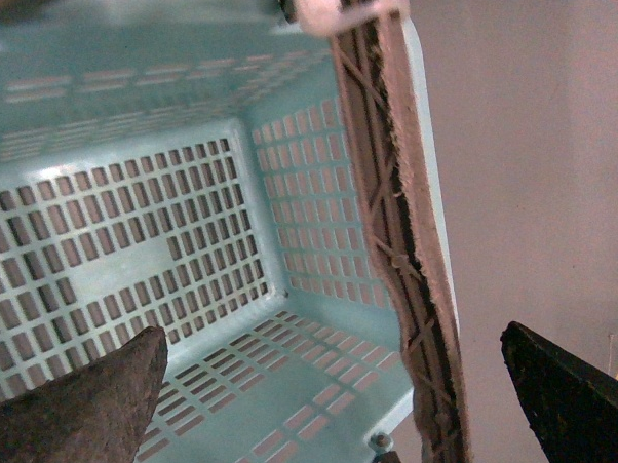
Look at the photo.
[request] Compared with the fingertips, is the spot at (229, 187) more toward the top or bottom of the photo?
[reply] Top
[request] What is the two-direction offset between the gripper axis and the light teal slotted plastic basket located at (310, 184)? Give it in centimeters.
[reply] 1 right, 7 down
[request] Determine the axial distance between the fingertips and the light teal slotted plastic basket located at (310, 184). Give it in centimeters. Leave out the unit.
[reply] 27
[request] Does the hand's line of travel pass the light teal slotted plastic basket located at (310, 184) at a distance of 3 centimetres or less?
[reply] No
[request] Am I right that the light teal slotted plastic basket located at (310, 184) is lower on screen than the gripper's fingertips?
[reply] No
